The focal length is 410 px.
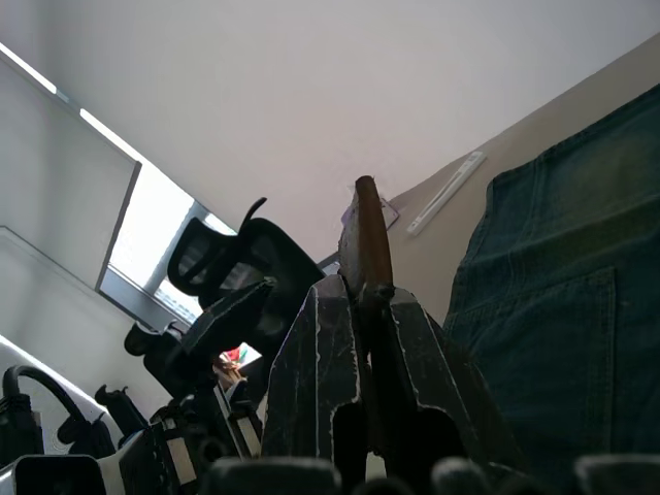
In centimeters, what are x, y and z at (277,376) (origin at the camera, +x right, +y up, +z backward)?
(-0.9, -2.1, -6.7)

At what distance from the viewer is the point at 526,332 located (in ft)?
1.004

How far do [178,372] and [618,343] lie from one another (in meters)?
0.249

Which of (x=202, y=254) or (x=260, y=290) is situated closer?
(x=260, y=290)

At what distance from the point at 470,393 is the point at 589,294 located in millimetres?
270

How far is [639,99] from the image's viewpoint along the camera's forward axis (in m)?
0.384

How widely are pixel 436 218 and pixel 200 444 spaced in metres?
0.520

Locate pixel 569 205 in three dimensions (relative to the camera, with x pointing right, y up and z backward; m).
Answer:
(0.219, 0.039, -0.370)

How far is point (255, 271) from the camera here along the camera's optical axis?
1.122 m

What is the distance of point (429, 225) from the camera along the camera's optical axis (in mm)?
641

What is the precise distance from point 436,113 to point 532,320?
644mm

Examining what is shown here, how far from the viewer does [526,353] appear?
0.292 metres

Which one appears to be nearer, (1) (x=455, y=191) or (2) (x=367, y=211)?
(2) (x=367, y=211)

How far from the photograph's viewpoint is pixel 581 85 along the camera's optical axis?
52.5 cm

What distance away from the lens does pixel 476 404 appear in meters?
0.061

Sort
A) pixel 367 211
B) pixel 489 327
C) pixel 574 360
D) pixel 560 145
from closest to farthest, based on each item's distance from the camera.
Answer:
pixel 367 211, pixel 574 360, pixel 489 327, pixel 560 145

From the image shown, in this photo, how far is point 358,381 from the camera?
0.198 ft

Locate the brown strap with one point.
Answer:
(364, 240)
